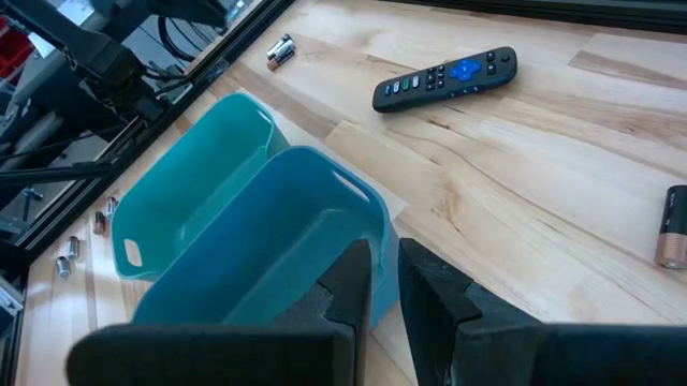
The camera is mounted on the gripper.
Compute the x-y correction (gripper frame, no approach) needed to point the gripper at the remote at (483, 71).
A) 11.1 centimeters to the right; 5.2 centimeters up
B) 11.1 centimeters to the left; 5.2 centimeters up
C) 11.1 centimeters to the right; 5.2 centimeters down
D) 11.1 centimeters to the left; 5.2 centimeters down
A
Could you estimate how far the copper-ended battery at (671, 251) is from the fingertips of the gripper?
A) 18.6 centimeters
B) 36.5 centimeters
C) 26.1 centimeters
A
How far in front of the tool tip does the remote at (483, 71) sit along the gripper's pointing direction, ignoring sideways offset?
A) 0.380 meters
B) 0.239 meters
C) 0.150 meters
B
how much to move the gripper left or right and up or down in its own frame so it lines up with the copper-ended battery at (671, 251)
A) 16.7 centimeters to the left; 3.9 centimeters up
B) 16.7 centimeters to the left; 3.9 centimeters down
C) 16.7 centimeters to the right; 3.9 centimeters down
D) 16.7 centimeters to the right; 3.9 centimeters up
C
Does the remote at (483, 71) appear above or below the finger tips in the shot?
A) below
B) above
B
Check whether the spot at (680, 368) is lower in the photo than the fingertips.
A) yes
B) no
A
